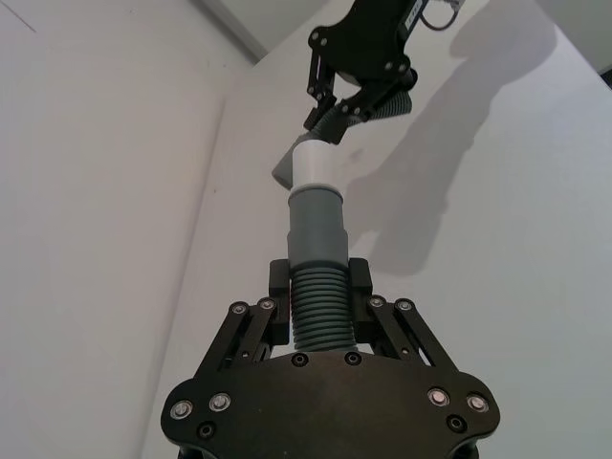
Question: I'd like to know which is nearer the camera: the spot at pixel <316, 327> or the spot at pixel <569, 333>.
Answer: The nearer to the camera, of the spot at pixel <316, 327> and the spot at pixel <569, 333>, is the spot at pixel <316, 327>.

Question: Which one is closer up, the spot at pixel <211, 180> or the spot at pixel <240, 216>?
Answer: For the spot at pixel <211, 180> versus the spot at pixel <240, 216>, closer to the camera is the spot at pixel <240, 216>.

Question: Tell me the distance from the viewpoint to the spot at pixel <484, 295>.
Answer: Along the camera's viewing axis, the spot at pixel <484, 295> is 269 millimetres out.

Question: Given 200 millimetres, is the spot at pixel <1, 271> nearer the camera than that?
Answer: no

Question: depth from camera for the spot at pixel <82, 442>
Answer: The z-distance from the camera to the spot at pixel <82, 442> is 398 millimetres.

